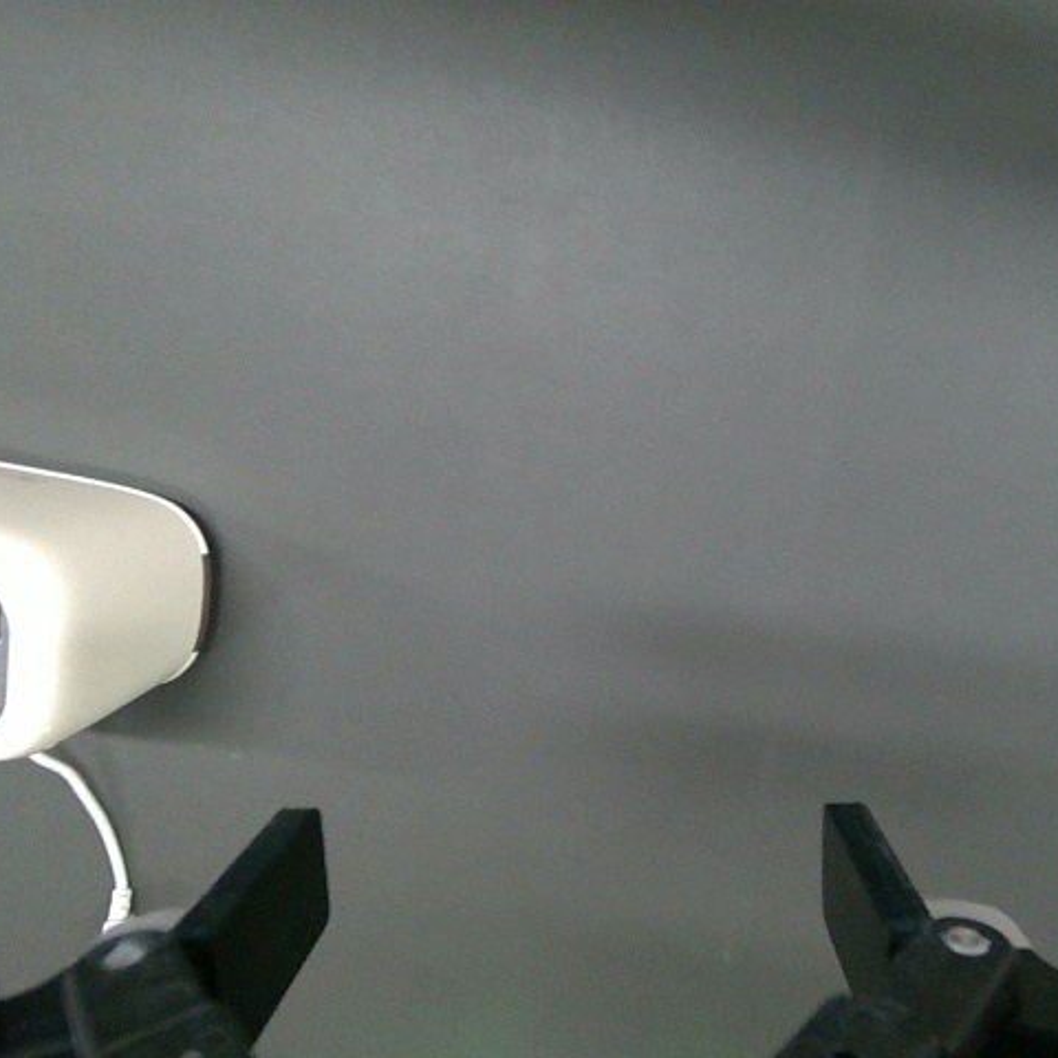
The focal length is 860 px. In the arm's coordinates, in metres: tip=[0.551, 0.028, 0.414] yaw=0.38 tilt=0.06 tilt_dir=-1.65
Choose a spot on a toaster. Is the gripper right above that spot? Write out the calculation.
Toaster: pixel (51, 607)
Where the gripper would land: (633, 541)
Gap right in the picture: about -0.293 m
Gap up in the picture: about -0.005 m
Picture right, in the arm's axes = (cos(yaw), sin(yaw)) = (cos(0.38), sin(0.38)) = (0.929, 0.371)
Picture up, in the arm's axes = (-sin(yaw), cos(yaw)) = (-0.371, 0.929)
Move = gap right * picture right + gap up * picture up = -0.293 * (0.929, 0.371) + (-0.005) * (-0.371, 0.929) = (-0.270, -0.113) m
Goal = tip + move = (0.551, 0.028) + (-0.270, -0.113) = (0.281, -0.085) m
Distance to move = sqrt((-0.270)^2 + (-0.113)^2) = 0.293 m
Lined up (within 0.02 m)? 0.293 >= 0.02, so no
